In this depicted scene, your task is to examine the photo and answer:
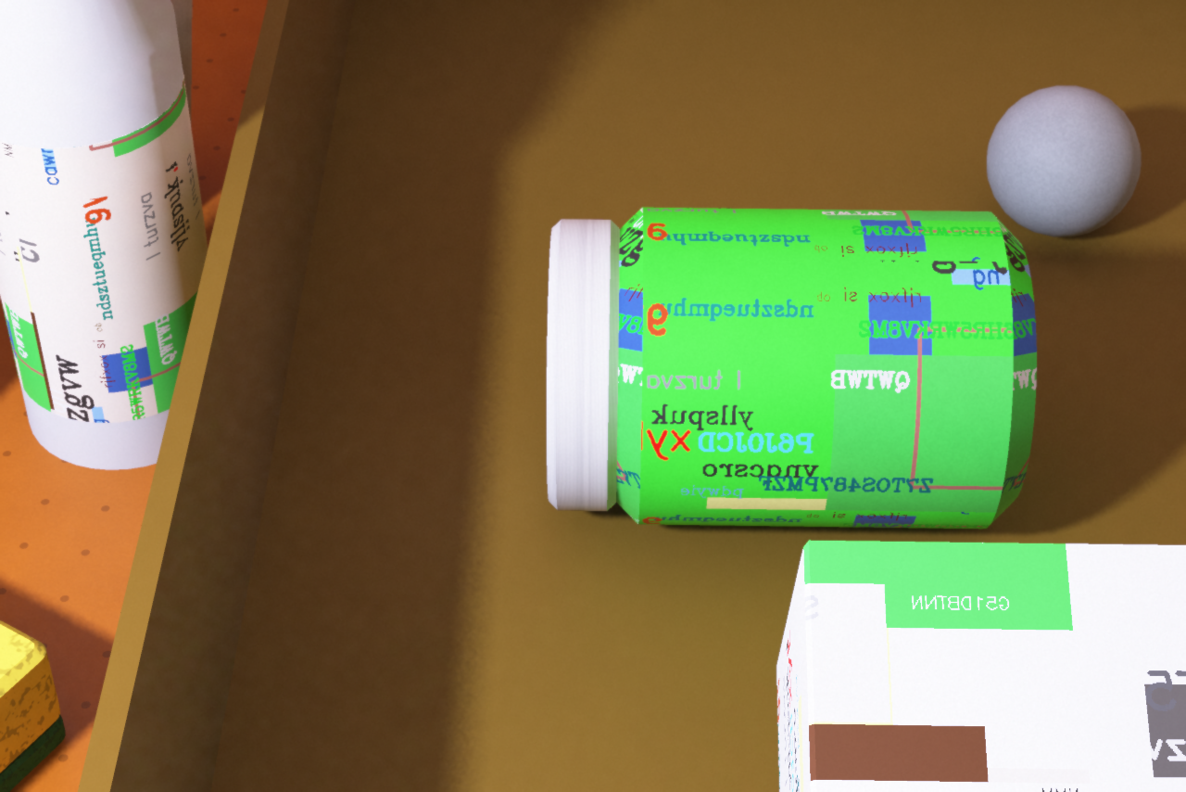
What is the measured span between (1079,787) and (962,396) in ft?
0.487

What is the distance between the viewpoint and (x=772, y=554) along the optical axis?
0.497 m

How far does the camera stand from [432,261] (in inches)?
22.75

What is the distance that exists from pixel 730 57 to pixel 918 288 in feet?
0.689

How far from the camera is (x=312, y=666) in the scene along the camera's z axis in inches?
18.56

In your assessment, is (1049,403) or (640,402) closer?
(640,402)

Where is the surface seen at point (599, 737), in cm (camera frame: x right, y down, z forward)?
(0.1, 7.1, 45.7)

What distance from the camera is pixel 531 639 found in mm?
477

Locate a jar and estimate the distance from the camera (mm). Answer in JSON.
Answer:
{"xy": [790, 367], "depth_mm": 456}

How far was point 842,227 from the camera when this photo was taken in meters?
0.473

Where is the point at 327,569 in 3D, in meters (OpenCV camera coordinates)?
(-0.060, 0.039, 0.493)

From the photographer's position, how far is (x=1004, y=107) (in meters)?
0.634

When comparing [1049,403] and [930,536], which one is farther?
[1049,403]

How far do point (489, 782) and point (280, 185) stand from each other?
0.162 m

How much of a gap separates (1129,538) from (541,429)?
140 millimetres

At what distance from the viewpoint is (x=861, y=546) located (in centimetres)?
33.6

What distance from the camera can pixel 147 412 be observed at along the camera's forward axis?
51.3cm

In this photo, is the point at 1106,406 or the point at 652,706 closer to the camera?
the point at 652,706
